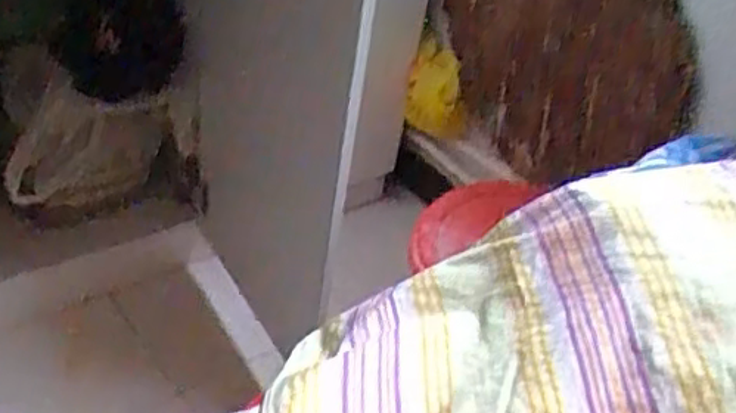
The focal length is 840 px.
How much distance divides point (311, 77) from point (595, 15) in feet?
1.529

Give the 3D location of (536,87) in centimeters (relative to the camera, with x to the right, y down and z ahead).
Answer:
(28.7, -20.2, 143.1)

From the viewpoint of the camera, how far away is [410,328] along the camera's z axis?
69.4cm

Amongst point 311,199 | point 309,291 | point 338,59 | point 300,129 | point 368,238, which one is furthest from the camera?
point 368,238

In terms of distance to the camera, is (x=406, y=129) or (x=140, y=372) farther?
(x=406, y=129)

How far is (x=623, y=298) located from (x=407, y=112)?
1025 millimetres

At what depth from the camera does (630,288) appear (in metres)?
0.611

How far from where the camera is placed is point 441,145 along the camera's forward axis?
1.612 metres

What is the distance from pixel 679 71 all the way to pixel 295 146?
1.962 ft

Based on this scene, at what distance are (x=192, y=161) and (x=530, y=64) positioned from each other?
0.580 meters

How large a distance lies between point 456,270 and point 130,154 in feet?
2.368

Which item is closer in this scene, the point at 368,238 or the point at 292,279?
the point at 292,279

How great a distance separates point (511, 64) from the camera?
1.437 meters

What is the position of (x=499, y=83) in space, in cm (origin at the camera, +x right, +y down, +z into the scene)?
(23.1, -21.7, 148.1)

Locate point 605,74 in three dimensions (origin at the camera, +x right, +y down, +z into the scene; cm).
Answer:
(37.2, -20.7, 131.2)

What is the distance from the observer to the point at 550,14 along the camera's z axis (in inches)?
51.53

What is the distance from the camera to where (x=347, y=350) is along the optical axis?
658mm

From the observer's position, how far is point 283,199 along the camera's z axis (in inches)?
54.98

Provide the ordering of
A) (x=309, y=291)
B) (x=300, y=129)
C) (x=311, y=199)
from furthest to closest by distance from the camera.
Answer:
(x=309, y=291)
(x=311, y=199)
(x=300, y=129)

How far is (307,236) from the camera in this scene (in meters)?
1.442

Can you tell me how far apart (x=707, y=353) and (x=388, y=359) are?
0.231 metres

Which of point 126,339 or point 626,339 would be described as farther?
point 126,339

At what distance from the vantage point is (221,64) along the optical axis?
1175mm
